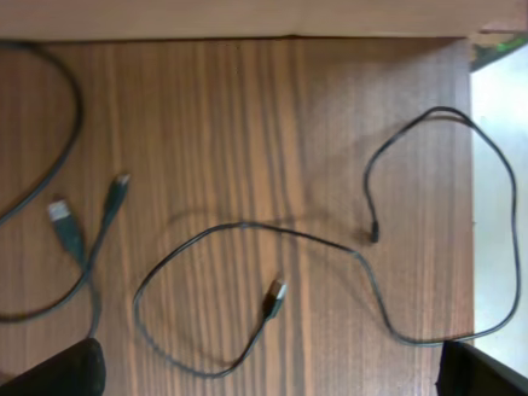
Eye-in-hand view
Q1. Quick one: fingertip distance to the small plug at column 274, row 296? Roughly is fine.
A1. 9 in

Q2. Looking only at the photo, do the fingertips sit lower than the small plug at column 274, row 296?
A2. yes

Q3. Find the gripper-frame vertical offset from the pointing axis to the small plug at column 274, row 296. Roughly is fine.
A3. down by 5 in

